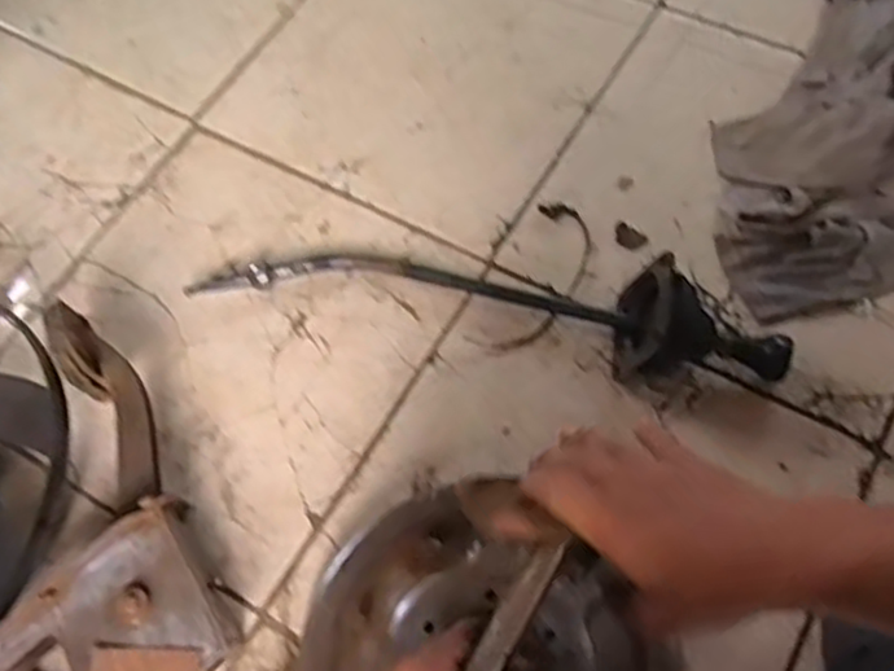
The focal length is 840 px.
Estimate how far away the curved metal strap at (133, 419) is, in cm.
75.6
